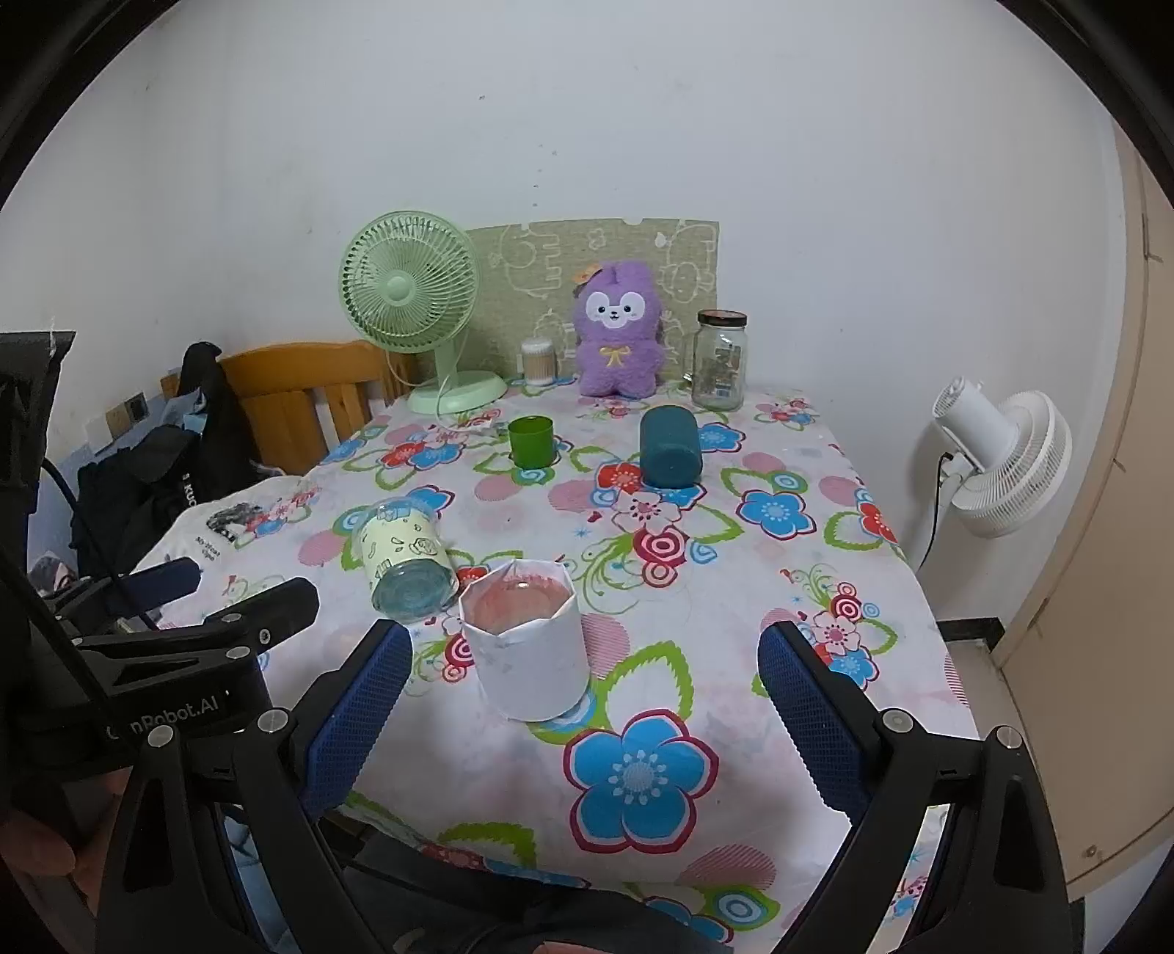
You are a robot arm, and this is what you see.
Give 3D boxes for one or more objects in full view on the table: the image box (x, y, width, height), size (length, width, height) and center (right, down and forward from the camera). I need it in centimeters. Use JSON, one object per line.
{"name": "white paper-wrapped cup", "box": [459, 560, 130, 161], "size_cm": [5.9, 3.5, 7.7], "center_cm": [-2.9, 10.6, 23.2]}

